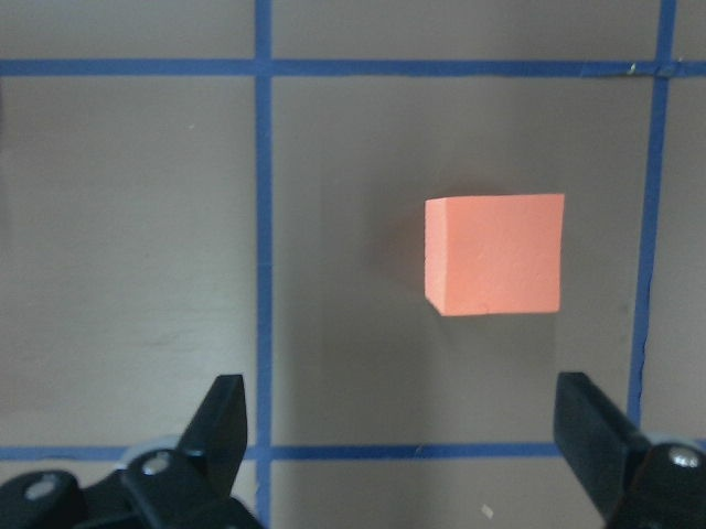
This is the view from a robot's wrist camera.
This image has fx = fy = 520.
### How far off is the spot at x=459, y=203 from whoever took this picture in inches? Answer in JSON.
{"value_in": 10.2}

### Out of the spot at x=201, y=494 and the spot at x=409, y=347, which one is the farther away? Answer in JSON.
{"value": "spot at x=409, y=347"}

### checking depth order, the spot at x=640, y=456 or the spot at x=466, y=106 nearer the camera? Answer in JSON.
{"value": "spot at x=640, y=456"}

